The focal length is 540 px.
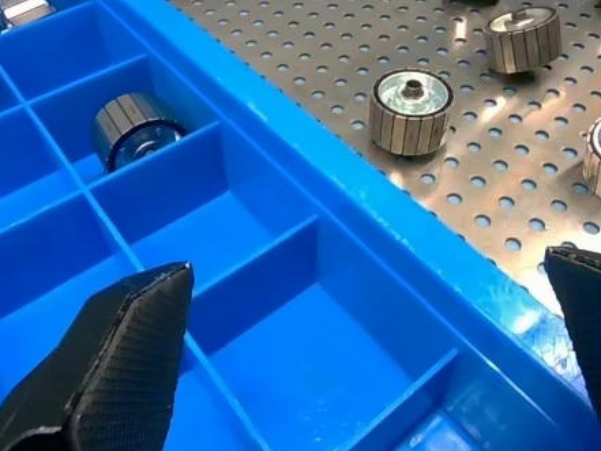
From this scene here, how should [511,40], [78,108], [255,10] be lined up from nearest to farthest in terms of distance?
[78,108] < [511,40] < [255,10]

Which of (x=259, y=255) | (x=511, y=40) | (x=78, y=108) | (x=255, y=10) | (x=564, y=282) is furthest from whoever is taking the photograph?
(x=255, y=10)

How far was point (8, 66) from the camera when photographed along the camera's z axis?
220 mm

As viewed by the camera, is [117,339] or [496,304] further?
[496,304]

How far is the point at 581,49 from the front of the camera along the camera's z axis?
0.940 feet

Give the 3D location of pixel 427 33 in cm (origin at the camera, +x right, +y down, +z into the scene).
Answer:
(7.3, -11.1, 30.1)

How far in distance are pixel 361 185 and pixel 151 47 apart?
11.0 cm

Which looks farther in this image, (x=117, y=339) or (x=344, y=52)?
(x=344, y=52)

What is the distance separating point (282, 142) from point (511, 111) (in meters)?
0.16

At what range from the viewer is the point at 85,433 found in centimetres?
6.3

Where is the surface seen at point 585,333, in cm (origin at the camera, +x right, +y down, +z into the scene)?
(4.8, 1.8, 9.0)

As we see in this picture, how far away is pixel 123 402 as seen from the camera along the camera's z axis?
0.07 m

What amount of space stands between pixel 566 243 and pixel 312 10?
0.20m

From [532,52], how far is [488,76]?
0.03m

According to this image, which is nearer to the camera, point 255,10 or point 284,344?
point 284,344

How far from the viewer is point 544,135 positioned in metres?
0.25

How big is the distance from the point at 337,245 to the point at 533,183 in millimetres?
121

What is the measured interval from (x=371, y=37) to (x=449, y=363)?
0.729 ft

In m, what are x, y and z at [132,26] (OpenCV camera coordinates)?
(-0.065, -0.077, 0.205)

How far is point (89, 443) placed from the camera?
64 millimetres

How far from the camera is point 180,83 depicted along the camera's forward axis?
0.629 feet

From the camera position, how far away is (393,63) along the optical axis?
284 millimetres

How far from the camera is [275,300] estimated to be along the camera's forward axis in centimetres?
16.9
